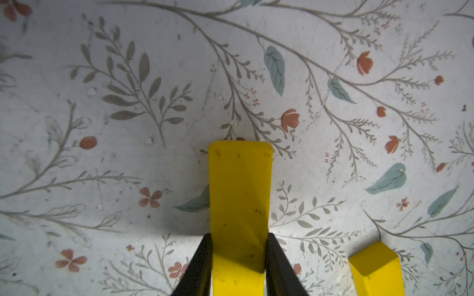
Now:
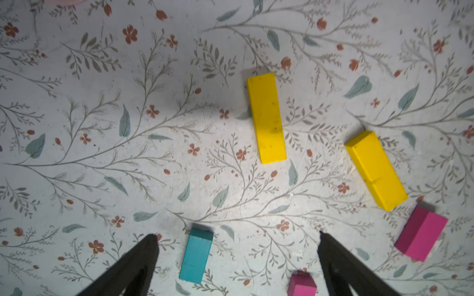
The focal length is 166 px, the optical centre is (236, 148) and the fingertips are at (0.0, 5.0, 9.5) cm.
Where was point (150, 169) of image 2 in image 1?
out of view
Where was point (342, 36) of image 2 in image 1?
[388, 94]
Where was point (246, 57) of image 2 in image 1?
[214, 91]
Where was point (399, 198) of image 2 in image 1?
out of view
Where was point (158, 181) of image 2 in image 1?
out of view
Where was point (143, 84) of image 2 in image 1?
out of view
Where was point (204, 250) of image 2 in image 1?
out of view
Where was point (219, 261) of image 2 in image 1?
out of view
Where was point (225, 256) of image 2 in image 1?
out of view
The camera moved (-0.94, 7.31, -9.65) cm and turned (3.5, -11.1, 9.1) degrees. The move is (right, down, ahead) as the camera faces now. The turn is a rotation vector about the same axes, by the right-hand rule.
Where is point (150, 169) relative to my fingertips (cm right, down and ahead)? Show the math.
Match in image 1: out of view, so can't triangulate
Depth by eye ≈ 19.9 cm
Right of the camera = (x - centre x) × depth / focal length = (150 - 236) × 19.9 / 166 = -10.3 cm
Down from the camera = (y - centre y) × depth / focal length = (169 - 148) × 19.9 / 166 = 2.5 cm
Offset = (right, down, depth) - fingertips = (-10.3, 2.5, 19.9) - (0.0, 5.0, 9.5) = (-10.3, -2.5, 10.4) cm
Between the fingers? no
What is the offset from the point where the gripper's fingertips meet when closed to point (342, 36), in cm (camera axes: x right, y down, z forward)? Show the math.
Match in image 1: (388, 94)
Lens distortion: small
Without the rotation = (388, 94) rotated by (-3.5, 11.1, -9.1) degrees = (442, 63)
Disparity in x = 442 - 342 = 100 px
Pixels from centre = 442 - 236 = 206 px
Depth = (focal length × move right - pixels from centre × move ahead) / disparity = (166 × (-0.94) - 206 × (-9.65)) / 100 = (-156.04 - (-1987.9)) / 100 = 1831.86 / 100 = 18.3 cm
Right of the camera ≈ 11.6 cm
Down from the camera ≈ -11.6 cm
Offset = (right, down, depth) - fingertips = (11.6, -11.6, 18.3) - (0.0, 5.0, 9.5) = (11.6, -16.6, 8.8) cm
Between the fingers? no
